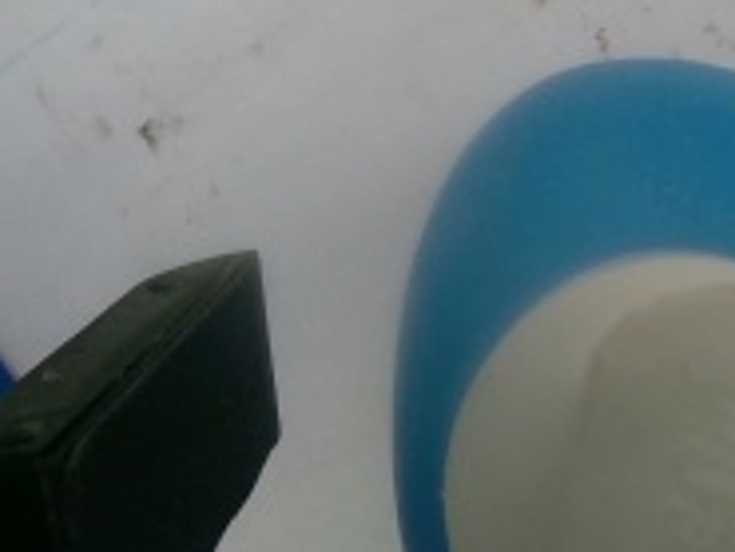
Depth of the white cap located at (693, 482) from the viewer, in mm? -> It's roughly 46 millimeters from the lens.
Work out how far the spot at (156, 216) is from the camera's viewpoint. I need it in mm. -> Close to 266 millimeters.
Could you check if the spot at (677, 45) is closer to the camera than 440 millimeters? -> yes
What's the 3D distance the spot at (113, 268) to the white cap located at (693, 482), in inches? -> They're about 9.5 inches apart.
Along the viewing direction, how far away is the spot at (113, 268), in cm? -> Looks like 27.0 centimeters.
